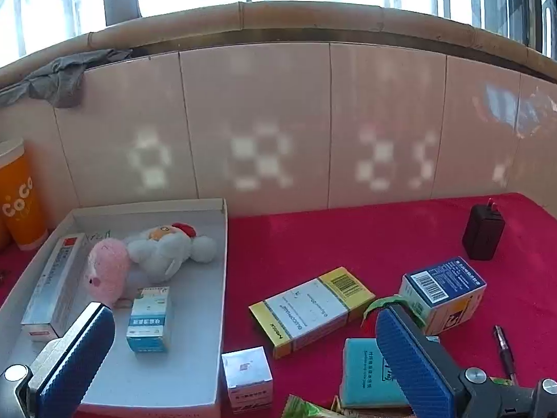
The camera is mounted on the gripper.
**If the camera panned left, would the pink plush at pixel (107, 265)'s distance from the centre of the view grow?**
no

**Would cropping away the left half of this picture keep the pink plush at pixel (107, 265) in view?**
no

